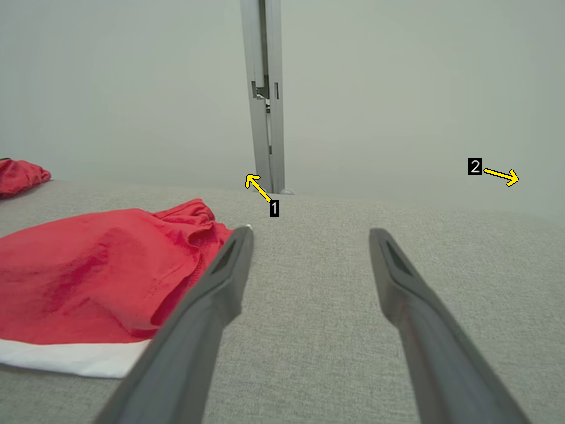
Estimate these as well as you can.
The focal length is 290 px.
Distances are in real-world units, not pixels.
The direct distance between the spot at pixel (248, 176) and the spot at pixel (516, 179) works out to 0.641 m.
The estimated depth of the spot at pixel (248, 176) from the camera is 0.781 m.
